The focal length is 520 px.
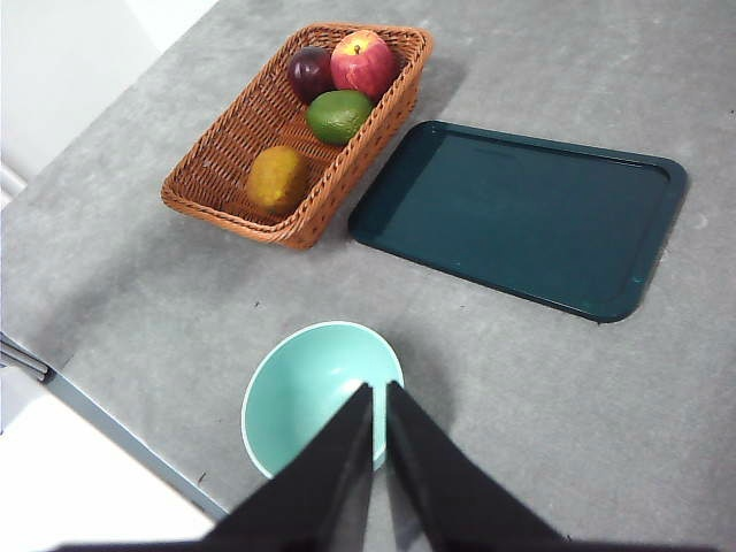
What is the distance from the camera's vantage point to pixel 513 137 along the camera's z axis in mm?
506

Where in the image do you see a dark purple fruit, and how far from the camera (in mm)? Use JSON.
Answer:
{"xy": [308, 71], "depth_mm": 569}

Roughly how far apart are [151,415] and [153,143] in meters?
0.405

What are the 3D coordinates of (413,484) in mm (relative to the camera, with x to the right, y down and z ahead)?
(6, 34, 85)

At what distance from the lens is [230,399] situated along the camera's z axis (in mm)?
449

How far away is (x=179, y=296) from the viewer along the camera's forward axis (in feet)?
1.756

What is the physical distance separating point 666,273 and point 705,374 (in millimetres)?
82

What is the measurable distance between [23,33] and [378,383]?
1.316 m

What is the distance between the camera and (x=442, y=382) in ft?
1.308

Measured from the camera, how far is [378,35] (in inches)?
22.54

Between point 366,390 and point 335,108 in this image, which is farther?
point 335,108

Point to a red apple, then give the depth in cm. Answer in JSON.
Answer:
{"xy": [362, 63], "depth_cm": 53.2}

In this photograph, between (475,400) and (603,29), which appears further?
(603,29)

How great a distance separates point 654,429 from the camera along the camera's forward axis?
33.7 cm

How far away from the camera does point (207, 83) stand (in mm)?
755

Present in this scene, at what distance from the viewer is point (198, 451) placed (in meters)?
0.430

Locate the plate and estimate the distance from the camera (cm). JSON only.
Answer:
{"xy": [518, 220], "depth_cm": 45.4}

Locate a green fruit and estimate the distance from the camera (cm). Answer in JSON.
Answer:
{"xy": [339, 115], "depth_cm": 52.6}

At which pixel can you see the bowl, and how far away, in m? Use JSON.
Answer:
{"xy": [312, 397], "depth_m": 0.412}

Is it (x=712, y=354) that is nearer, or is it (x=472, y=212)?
(x=712, y=354)

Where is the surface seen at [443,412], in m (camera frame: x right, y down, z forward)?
(0.049, 0.102, 0.386)

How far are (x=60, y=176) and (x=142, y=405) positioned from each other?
1.428 ft
